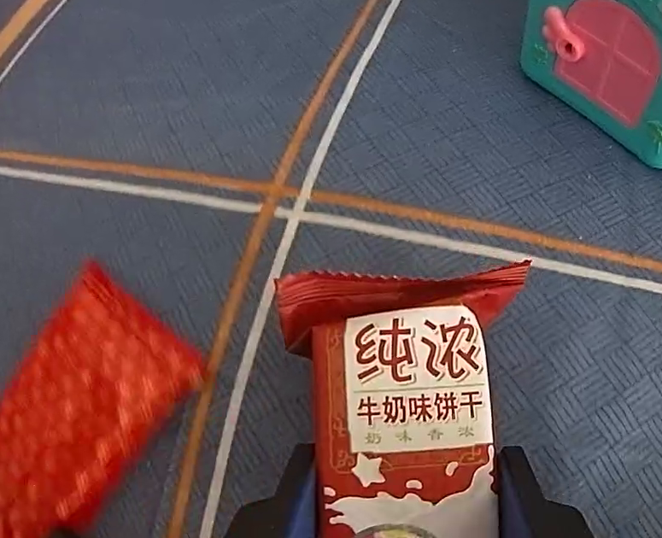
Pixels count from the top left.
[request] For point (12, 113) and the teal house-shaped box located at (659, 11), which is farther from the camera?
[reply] Point (12, 113).
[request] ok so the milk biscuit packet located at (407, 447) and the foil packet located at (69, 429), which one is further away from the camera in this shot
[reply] The foil packet.
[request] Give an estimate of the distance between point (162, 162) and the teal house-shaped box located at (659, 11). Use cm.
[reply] About 16.6 cm.
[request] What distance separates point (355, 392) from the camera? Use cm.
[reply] About 10.9 cm.
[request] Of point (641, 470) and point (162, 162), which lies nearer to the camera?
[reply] Point (641, 470).
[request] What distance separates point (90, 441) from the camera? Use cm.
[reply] About 13.6 cm.
